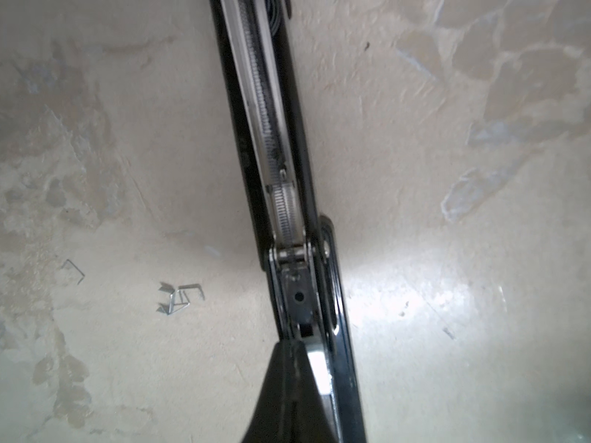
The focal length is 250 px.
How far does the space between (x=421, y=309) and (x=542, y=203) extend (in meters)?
0.06

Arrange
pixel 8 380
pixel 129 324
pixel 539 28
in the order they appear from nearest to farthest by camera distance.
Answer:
1. pixel 539 28
2. pixel 129 324
3. pixel 8 380

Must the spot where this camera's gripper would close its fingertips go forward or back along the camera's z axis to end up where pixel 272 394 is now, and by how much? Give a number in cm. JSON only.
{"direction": "back", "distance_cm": 2.7}

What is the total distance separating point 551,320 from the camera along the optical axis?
112mm

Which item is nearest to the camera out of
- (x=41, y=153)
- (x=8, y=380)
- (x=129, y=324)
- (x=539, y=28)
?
(x=539, y=28)

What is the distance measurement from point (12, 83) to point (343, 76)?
157mm

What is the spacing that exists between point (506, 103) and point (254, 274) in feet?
0.40

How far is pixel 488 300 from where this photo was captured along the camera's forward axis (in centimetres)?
11.3

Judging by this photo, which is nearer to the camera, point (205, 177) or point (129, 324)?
point (205, 177)

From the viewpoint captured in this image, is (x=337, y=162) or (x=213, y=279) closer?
(x=337, y=162)

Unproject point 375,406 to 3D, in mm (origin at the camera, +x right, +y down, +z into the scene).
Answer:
(42, 92, 135)

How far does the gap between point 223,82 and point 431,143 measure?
88mm

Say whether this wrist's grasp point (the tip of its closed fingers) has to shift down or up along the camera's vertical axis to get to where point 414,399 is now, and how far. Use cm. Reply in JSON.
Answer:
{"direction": "down", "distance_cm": 3.7}

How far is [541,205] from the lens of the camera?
10.1cm

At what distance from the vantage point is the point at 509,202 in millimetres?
102

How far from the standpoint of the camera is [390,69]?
0.09 metres

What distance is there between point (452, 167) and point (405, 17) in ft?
0.18

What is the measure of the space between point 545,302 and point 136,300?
0.20 meters

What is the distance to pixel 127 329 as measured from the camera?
0.470 feet

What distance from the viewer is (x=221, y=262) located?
0.408ft

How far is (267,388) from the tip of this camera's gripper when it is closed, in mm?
25

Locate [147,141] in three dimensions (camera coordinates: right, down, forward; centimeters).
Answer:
(-6.9, -3.5, 11.3)

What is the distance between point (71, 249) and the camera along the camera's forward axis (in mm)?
134

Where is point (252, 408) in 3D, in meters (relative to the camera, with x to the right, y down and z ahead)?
(-0.025, 0.102, 0.146)

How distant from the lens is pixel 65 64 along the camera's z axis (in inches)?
4.26

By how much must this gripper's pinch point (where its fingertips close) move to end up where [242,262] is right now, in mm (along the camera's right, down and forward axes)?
(-23, -29, 28)
